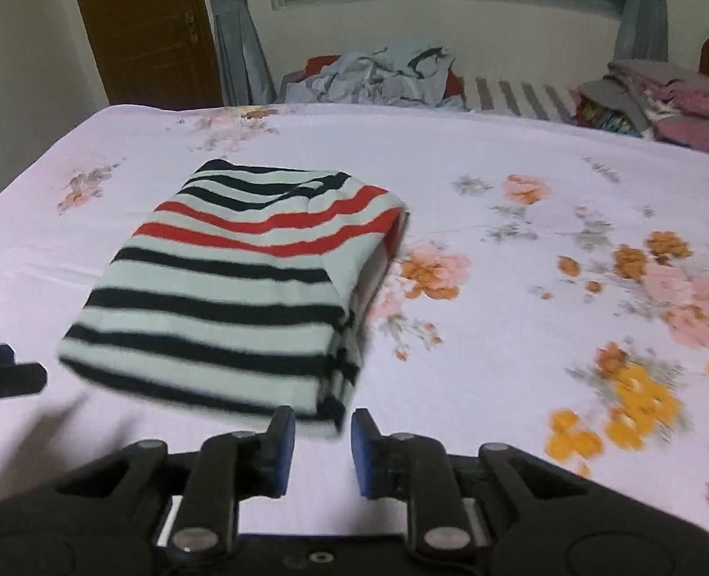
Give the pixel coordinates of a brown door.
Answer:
[138,13]

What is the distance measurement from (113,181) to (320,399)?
0.455m

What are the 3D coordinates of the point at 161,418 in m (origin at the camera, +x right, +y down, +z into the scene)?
(-0.116, 0.078, 0.230)

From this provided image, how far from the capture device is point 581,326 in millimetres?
261

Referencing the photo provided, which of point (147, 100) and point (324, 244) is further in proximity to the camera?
point (147, 100)

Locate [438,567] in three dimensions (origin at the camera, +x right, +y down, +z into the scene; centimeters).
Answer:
(1.2, 3.8, 4.9)

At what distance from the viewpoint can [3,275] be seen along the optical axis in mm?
367

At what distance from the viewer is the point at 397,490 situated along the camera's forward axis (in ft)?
0.296

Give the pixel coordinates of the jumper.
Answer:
(241, 294)

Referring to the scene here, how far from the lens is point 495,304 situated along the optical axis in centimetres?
28.8

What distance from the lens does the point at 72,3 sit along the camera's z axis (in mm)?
1719

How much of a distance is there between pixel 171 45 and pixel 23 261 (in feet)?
6.813

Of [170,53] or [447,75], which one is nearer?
[447,75]

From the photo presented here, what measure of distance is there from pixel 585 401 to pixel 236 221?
28.9cm

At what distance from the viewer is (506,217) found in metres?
0.368

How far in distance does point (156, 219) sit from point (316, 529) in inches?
10.96

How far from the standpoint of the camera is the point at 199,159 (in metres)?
0.512

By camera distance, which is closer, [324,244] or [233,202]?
[324,244]

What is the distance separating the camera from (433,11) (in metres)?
1.614
